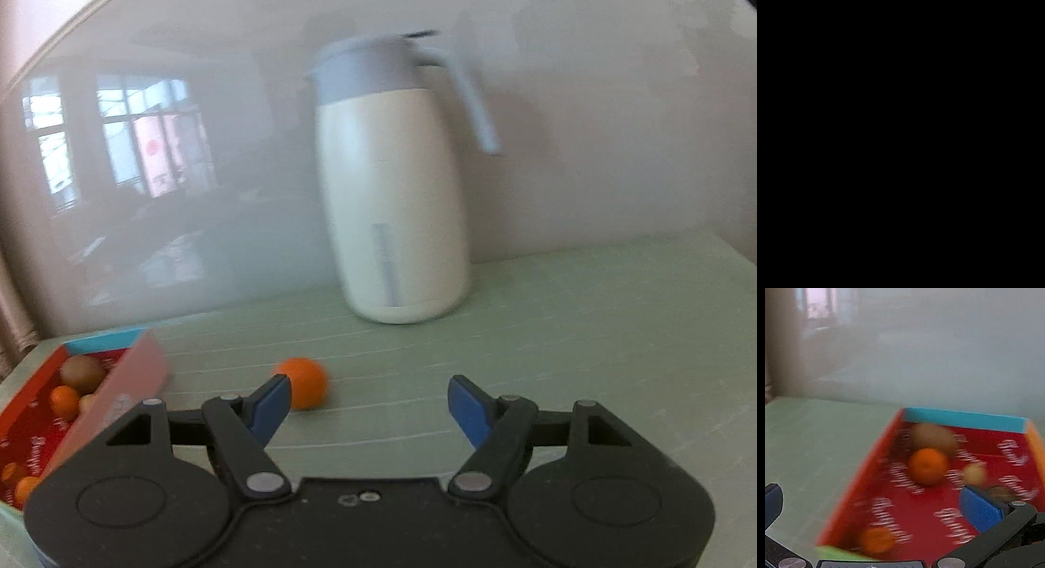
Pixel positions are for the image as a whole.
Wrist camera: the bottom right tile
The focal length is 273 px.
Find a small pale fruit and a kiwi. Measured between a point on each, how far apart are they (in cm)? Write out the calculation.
Small pale fruit: at (974, 473), depth ≈ 26.1 cm
Kiwi: at (932, 437), depth ≈ 30.1 cm
Difference in the image plane ≈ 5.1 cm
Depth difference = 30.1 − 26.1 = 4.0 cm
Straight-line distance = √(difference in the image plane² + depth difference²) = √(5.1² + 4.0²) = 6.5 cm
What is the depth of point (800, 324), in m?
0.557
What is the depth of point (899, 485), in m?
0.288
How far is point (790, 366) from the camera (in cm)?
60.7
